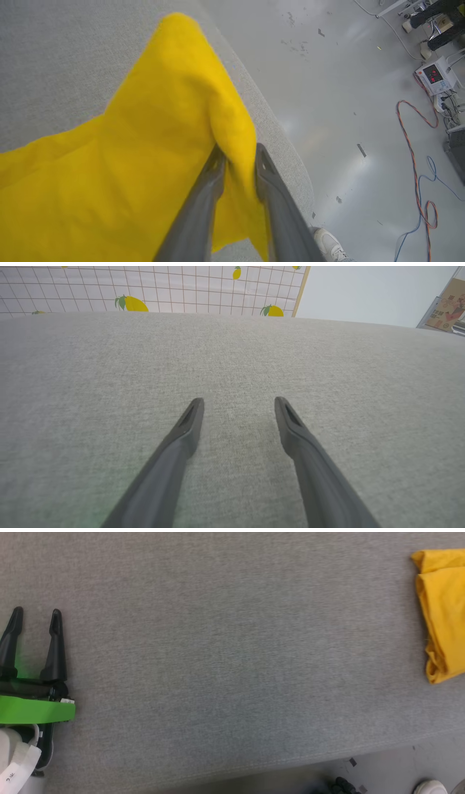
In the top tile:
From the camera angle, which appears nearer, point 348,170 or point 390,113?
point 348,170

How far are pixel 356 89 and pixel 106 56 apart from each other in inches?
18.19

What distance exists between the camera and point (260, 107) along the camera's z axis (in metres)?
0.267

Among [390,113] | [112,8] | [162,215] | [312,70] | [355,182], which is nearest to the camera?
[162,215]

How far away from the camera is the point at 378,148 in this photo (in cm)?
36.8

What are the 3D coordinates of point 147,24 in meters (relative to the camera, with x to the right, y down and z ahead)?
(-0.103, -0.127, 0.215)

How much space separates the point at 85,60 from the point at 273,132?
0.237 meters

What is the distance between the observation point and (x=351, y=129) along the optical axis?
0.351 meters

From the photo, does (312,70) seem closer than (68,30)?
No

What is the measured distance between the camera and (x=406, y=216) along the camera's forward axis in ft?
1.199

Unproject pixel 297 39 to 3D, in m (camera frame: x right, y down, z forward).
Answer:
(0.133, -0.186, 0.368)

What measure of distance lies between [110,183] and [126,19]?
18.6cm

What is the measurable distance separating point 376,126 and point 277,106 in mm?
263

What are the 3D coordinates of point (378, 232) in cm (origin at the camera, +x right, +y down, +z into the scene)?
(26.3, 18.7, 31.2)

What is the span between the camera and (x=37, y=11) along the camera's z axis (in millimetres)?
169

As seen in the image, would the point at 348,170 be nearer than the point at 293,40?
Yes

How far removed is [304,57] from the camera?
1.182 ft

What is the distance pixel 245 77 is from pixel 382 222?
35.5 centimetres

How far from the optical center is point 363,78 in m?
0.428

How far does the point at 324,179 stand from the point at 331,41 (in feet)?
1.086

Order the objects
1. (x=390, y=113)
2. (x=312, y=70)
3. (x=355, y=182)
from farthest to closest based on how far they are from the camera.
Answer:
(x=390, y=113) > (x=312, y=70) > (x=355, y=182)

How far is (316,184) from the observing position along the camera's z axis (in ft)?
0.912

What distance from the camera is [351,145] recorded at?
337 millimetres
